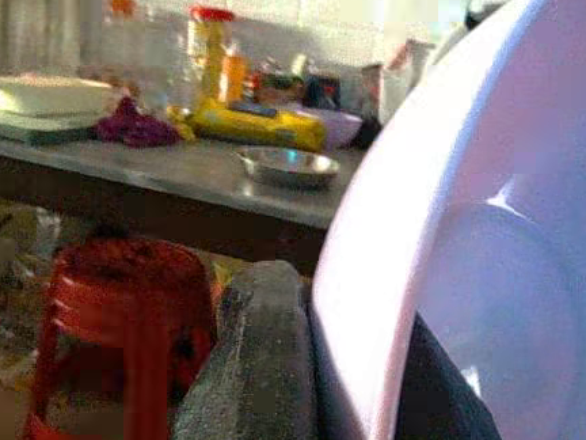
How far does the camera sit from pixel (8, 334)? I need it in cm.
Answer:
Depth: 126.0 centimeters.
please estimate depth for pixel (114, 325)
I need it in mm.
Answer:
Pixel (114, 325) sits about 922 millimeters away.
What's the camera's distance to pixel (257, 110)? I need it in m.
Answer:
1.034 meters or so.
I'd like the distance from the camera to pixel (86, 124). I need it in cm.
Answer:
Its depth is about 88.0 centimeters.
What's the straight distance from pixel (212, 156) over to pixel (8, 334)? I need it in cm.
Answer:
Around 76.7 centimeters, point to point.
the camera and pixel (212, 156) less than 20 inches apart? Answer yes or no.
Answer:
No
